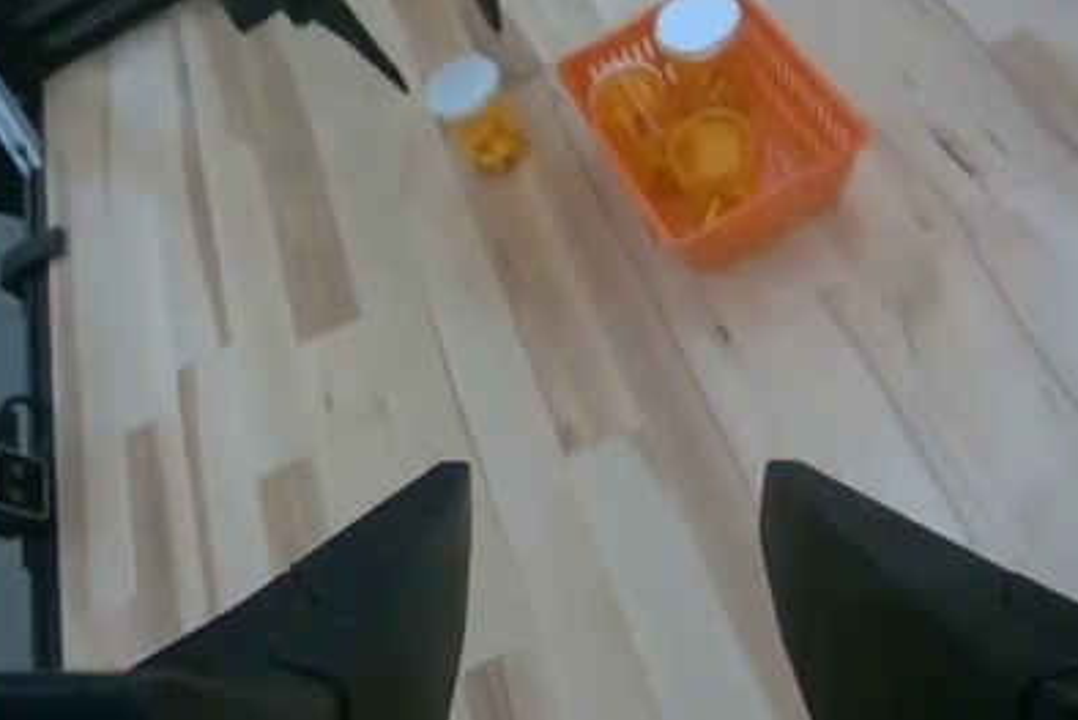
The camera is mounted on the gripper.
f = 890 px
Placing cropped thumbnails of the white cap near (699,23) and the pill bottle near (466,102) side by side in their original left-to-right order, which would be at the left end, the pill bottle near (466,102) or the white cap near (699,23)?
the pill bottle
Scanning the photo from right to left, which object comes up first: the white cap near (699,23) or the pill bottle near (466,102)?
the white cap
